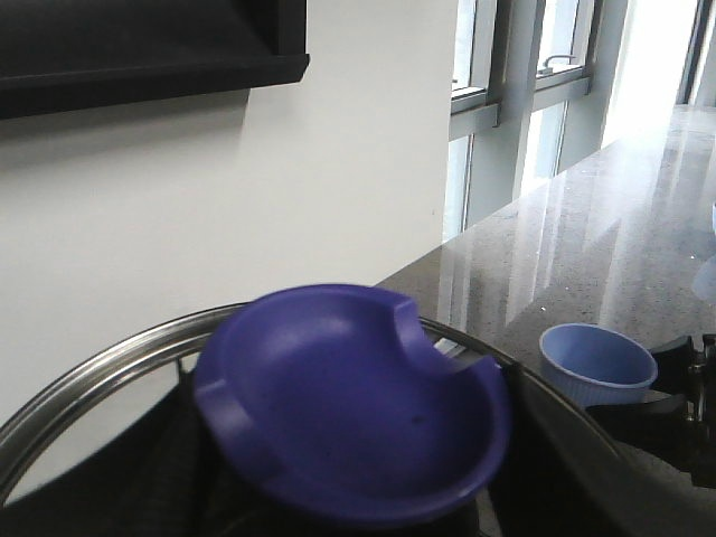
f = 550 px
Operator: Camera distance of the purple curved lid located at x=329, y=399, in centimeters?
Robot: 10.0 cm
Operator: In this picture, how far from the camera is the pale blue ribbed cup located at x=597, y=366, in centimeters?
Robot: 48.0 cm
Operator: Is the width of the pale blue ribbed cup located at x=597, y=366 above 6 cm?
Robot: yes
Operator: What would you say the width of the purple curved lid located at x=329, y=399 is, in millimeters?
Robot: 52 mm
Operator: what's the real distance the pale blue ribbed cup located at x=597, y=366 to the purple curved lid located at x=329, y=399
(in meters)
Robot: 0.441 m
